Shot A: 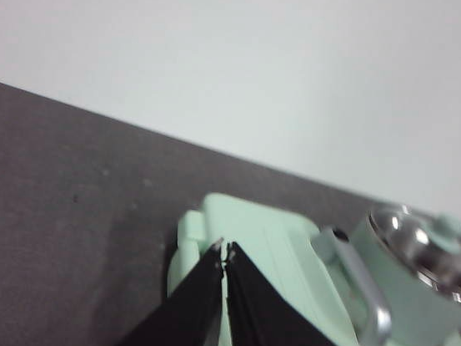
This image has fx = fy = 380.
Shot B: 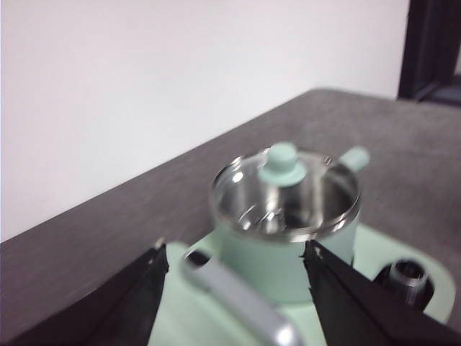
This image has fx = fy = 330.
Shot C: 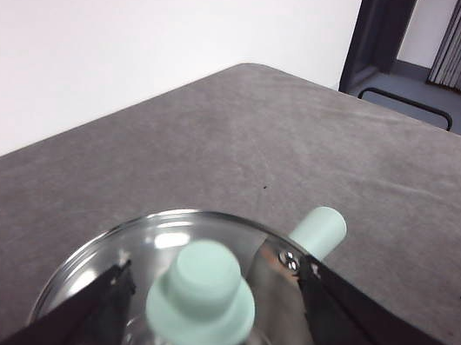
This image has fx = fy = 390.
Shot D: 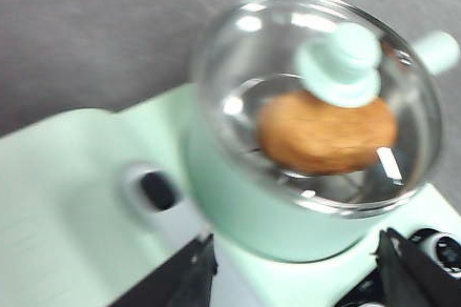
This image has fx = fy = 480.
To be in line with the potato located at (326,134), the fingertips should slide 1.6 centimetres right.
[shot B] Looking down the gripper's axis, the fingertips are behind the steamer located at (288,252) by 14.7 centimetres.
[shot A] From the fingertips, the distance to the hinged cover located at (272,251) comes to 30.2 centimetres.
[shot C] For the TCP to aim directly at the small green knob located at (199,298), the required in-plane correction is 0.8 centimetres left and 3.3 centimetres down.
